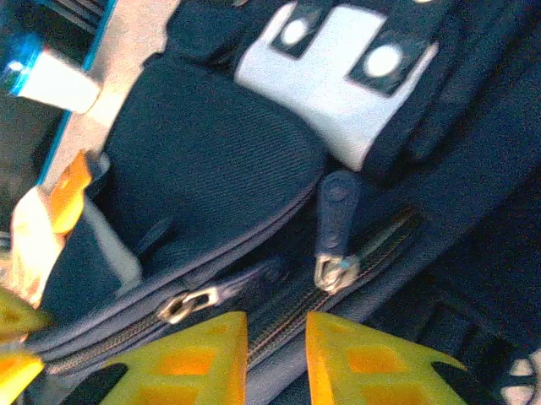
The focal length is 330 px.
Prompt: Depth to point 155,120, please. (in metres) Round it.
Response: 0.21

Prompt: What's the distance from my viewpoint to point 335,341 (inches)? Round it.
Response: 3

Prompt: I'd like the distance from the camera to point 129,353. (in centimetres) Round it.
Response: 7

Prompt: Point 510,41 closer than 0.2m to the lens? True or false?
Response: True

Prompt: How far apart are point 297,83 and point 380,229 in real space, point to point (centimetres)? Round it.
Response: 9

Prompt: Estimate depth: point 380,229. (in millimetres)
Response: 114

